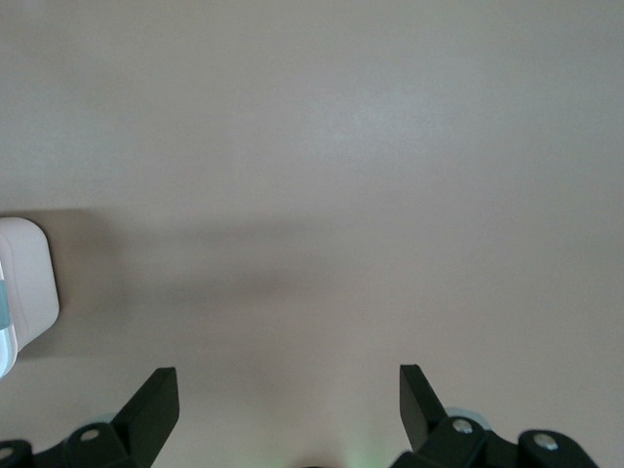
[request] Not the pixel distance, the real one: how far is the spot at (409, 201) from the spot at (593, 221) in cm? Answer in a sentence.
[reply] The spot at (409, 201) and the spot at (593, 221) are 30.2 cm apart.
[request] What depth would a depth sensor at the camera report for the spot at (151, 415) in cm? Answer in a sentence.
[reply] From the lens, the spot at (151, 415) is about 12.5 cm away.
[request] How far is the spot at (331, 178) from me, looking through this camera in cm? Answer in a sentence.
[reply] The range from the camera to the spot at (331, 178) is 59.6 cm.
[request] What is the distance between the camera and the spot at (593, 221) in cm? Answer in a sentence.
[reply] The range from the camera to the spot at (593, 221) is 60.4 cm.
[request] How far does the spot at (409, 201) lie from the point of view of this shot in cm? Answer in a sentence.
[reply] The camera is separated from the spot at (409, 201) by 60.1 cm.
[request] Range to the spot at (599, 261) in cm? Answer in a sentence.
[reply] From the lens, the spot at (599, 261) is about 61.7 cm away.
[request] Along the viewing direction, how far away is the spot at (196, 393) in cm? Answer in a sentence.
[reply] From where the picture was taken, the spot at (196, 393) is about 66.8 cm away.
